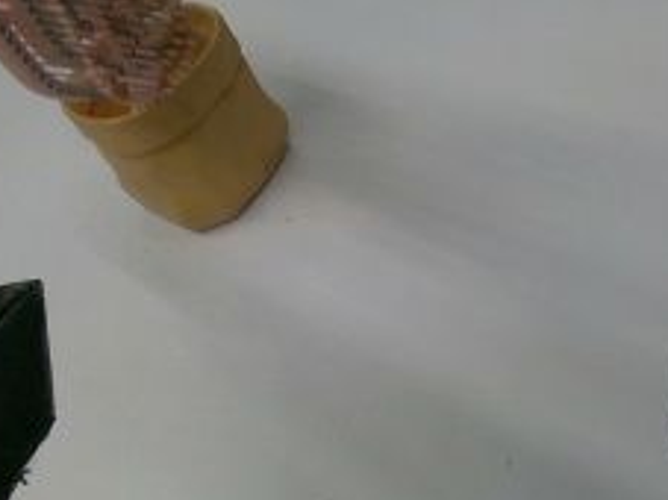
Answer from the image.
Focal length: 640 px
<question>Is pixel 604,151 nearer than 0.12m to the camera or not? Answer yes or no.</question>
<answer>no</answer>
<question>Please report the distance between the lens and pixel 30,342. Answer in meters.</question>
<answer>about 0.080m</answer>
<question>Distance of pixel 469,4 from camera < 0.24m? Answer yes or no.</question>
<answer>no</answer>
